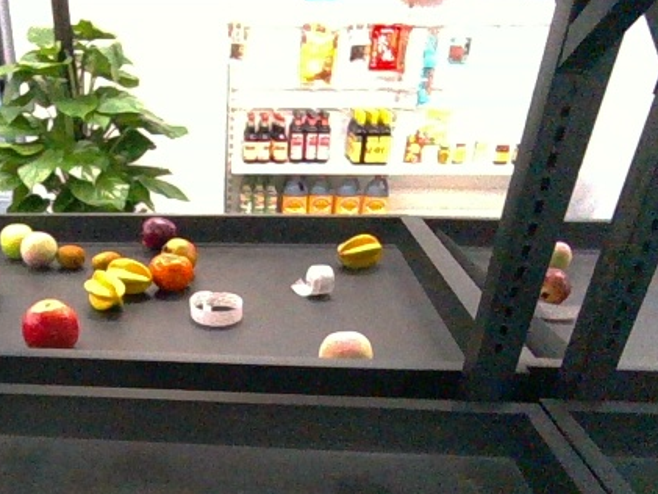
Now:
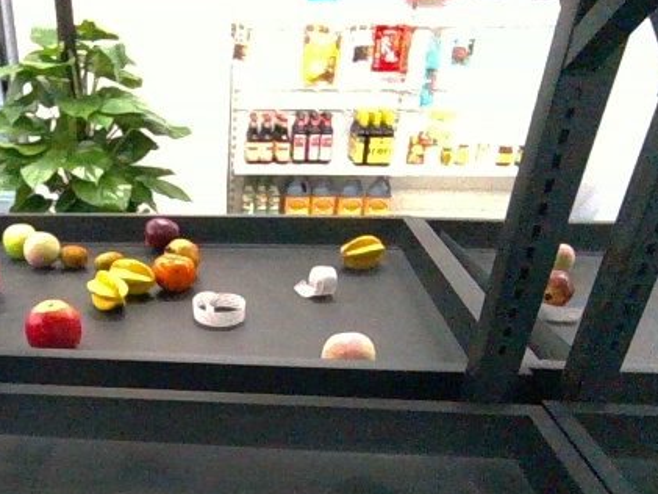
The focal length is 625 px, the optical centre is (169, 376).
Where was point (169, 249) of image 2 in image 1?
[166, 248]
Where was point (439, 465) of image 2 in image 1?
[437, 463]
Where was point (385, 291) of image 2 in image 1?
[382, 290]
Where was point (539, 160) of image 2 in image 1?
[535, 158]
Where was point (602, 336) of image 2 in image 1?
[599, 334]
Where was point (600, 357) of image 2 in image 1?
[597, 355]
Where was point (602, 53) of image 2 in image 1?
[597, 51]
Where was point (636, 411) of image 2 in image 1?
[633, 409]
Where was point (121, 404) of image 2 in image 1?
[118, 403]
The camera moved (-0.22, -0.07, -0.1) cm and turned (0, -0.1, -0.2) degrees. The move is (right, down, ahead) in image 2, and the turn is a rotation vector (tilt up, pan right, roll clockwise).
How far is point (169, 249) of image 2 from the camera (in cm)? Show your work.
In image 1: (166, 248)
Lens distortion: small
With the camera's turn undone = (166, 248) rotated by (0, 0.1, 0.2) degrees = (168, 248)
Parallax in x = 168 - 169 = -1 px, too small to triangulate
Depth ≈ 135.3 cm
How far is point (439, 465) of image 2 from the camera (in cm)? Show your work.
In image 1: (437, 463)
Lens distortion: small
With the camera's turn undone = (437, 463) rotated by (0, 0.1, 0.2) degrees = (438, 464)
Parallax in x = 438 - 439 = -1 px, too small to triangulate
Depth ≈ 77.9 cm
